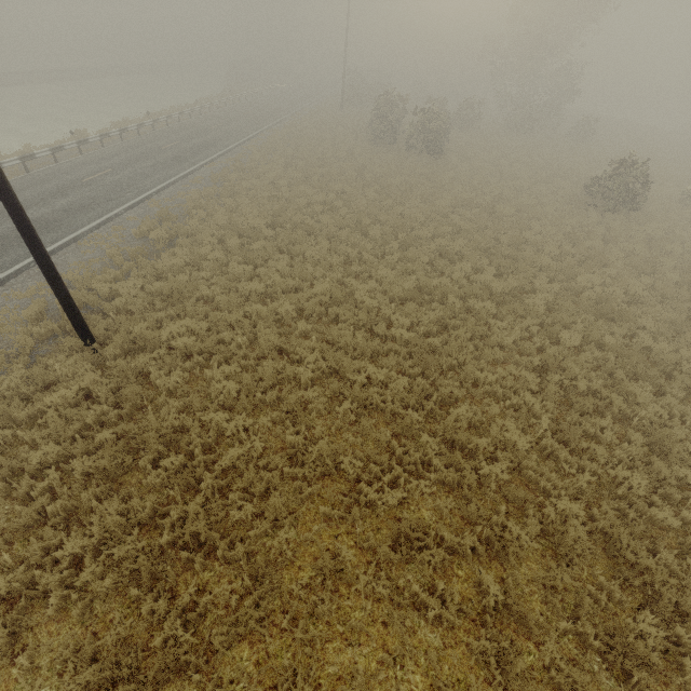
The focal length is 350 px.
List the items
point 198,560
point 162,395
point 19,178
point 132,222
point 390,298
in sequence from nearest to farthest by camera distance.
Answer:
point 198,560
point 162,395
point 390,298
point 132,222
point 19,178

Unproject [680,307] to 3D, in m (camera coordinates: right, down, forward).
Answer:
(11.55, -1.32, 11.90)

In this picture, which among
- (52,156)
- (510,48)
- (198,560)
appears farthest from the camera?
(510,48)

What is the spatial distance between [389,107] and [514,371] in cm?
2855

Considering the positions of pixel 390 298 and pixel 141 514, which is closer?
pixel 141 514

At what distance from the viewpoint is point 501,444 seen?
23.7ft

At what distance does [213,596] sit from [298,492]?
2006 millimetres

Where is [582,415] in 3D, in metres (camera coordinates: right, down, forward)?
(5.81, 1.71, 8.48)

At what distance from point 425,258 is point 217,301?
7.80 metres

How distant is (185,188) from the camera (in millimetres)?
18422

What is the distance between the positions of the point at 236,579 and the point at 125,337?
268 inches

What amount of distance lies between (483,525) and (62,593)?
6860mm

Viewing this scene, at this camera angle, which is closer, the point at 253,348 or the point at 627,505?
the point at 627,505

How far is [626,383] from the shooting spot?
27.9ft

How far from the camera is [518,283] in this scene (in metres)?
12.4

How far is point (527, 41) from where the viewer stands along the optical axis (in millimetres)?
30312

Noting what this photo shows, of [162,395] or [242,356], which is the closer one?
[162,395]

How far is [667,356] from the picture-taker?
9711mm

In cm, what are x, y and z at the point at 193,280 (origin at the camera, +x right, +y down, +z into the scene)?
(-519, -223, 1181)

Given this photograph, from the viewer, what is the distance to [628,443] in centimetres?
783

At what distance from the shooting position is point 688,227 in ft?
59.3

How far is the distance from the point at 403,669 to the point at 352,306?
28.0 feet
